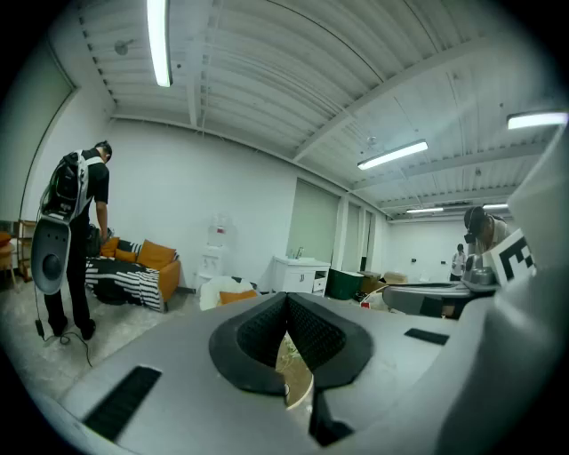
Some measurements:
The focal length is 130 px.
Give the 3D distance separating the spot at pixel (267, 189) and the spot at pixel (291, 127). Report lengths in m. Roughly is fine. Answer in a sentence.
The distance of the spot at pixel (267, 189) from the spot at pixel (291, 127) is about 1.2 m.
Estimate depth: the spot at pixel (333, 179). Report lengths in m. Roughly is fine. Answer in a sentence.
Along the camera's viewing axis, the spot at pixel (333, 179) is 3.0 m out.
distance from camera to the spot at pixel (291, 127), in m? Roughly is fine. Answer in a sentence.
From where the picture was taken, the spot at pixel (291, 127) is about 1.9 m away.
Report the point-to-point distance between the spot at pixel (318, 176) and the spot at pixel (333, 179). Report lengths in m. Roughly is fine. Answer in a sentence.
Measured point to point, the spot at pixel (318, 176) and the spot at pixel (333, 179) are 0.4 m apart.
